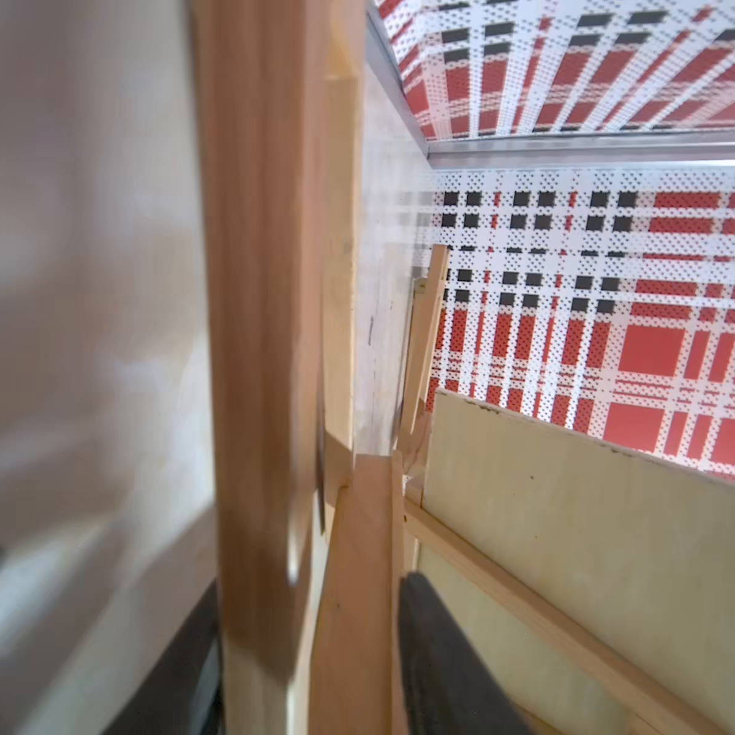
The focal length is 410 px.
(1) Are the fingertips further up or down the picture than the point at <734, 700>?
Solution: Up.
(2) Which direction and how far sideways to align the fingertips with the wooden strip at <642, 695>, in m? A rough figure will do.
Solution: Right: 0.20 m.
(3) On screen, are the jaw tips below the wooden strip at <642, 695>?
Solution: No.
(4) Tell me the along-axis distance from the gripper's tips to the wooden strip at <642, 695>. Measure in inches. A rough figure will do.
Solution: 3 in.
